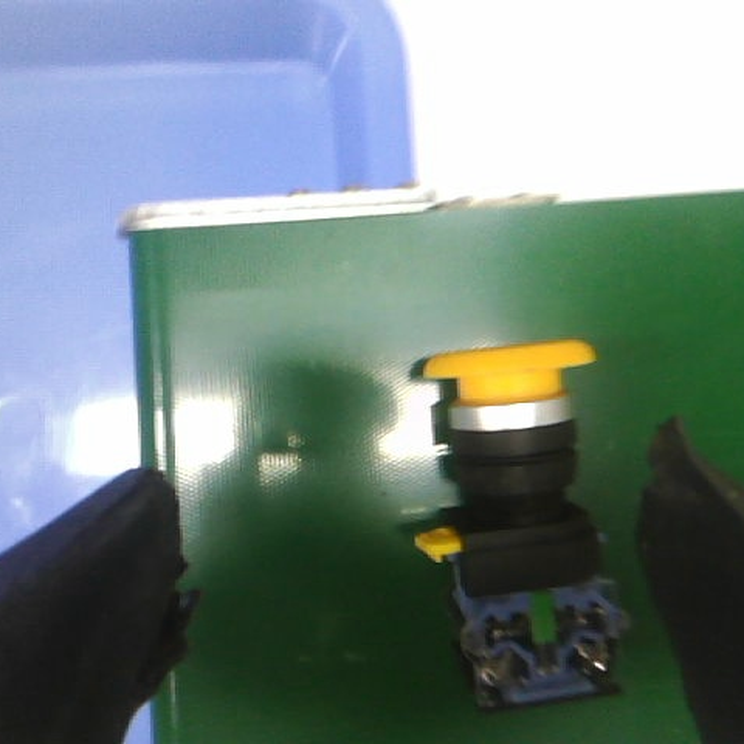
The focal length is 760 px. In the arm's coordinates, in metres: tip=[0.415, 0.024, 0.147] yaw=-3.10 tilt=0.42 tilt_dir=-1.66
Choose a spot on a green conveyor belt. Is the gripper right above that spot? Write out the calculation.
Green conveyor belt: pixel (301, 620)
Spot straight below the gripper: (388, 501)
Offset right in the image: about -0.019 m
Offset up in the image: about -0.025 m
Image right, in the arm's axes = (cos(yaw), sin(yaw)) = (cos(-3.10), sin(-3.10)) = (-0.999, -0.042)
Image up, in the arm's axes = (-sin(yaw), cos(yaw)) = (0.042, -0.999)
Move = offset right * image right + offset up * image up = -0.019 * (-0.999, -0.042) + (-0.025) * (0.042, -0.999) = (0.018, 0.026) m
Target = tip + move = (0.415, 0.024) + (0.018, 0.026) = (0.433, 0.050) m
Distance to move = sqrt(0.018^2 + 0.026^2) = 0.032 m
Lined up (within 0.02 m)? 0.032 >= 0.02, so no
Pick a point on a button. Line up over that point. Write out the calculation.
Button: pixel (512, 465)
Spot straight below the gripper: (388, 501)
Offset right in the image: about 0.024 m
Offset up in the image: about 0.011 m
Image right, in the arm's axes = (cos(yaw), sin(yaw)) = (cos(-3.10), sin(-3.10)) = (-0.999, -0.042)
Image up, in the arm's axes = (-sin(yaw), cos(yaw)) = (0.042, -0.999)
Move = offset right * image right + offset up * image up = 0.024 * (-0.999, -0.042) + 0.011 * (0.042, -0.999) = (-0.024, -0.012) m
Target = tip + move = (0.415, 0.024) + (-0.024, -0.012) = (0.391, 0.012) m
Distance to move = sqrt((-0.024)^2 + (-0.012)^2) = 0.027 m
Lined up already (within 0.02 m)? 0.027 >= 0.02, so no
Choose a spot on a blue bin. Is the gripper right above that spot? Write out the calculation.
Blue bin: pixel (25, 231)
Spot straight below the gripper: (388, 501)
Offset right in the image: about -0.111 m
Offset up in the image: about 0.072 m
Image right, in the arm's axes = (cos(yaw), sin(yaw)) = (cos(-3.10), sin(-3.10)) = (-0.999, -0.042)
Image up, in the arm's axes = (-sin(yaw), cos(yaw)) = (0.042, -0.999)
Move = offset right * image right + offset up * image up = -0.111 * (-0.999, -0.042) + 0.072 * (0.042, -0.999) = (0.114, -0.067) m
Target = tip + move = (0.415, 0.024) + (0.114, -0.067) = (0.529, -0.043) m
Distance to move = sqrt(0.114^2 + (-0.067)^2) = 0.132 m
Lined up (within 0.02 m)? 0.132 >= 0.02, so no
